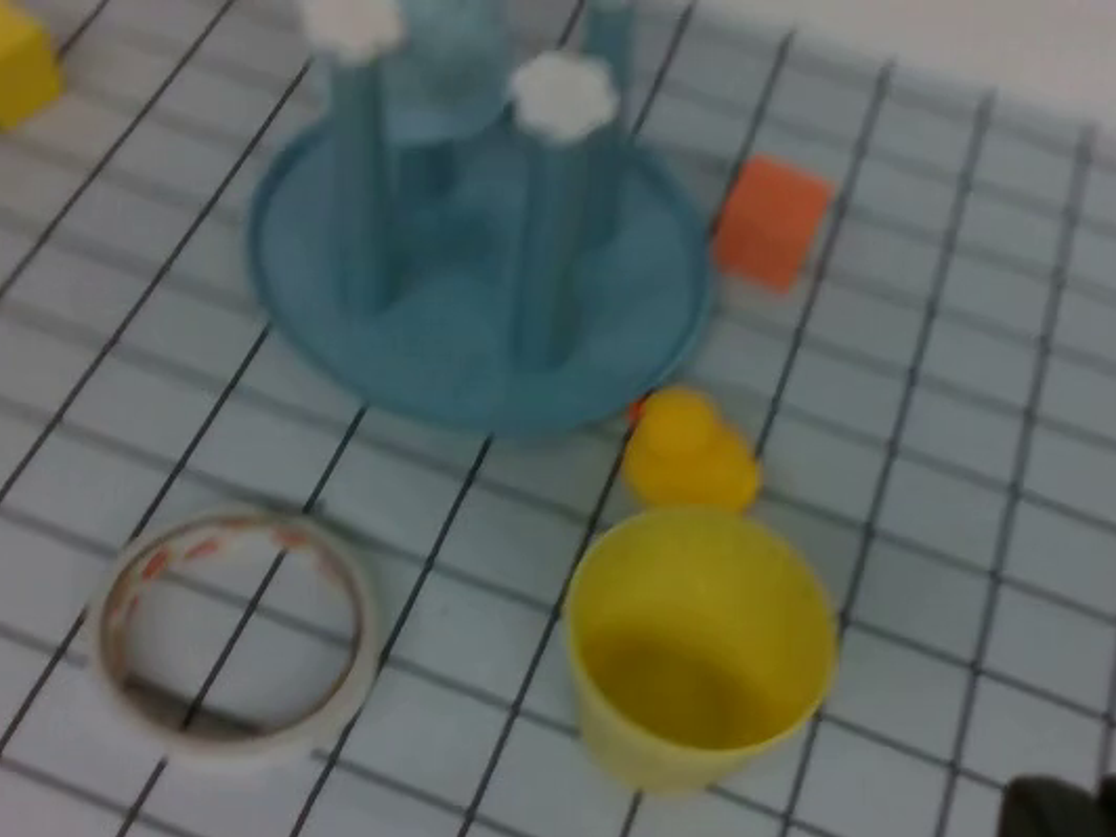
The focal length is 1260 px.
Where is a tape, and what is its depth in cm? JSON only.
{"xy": [217, 743], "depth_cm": 40.0}
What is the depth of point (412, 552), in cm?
46.2
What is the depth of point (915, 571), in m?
0.480
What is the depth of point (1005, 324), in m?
0.545
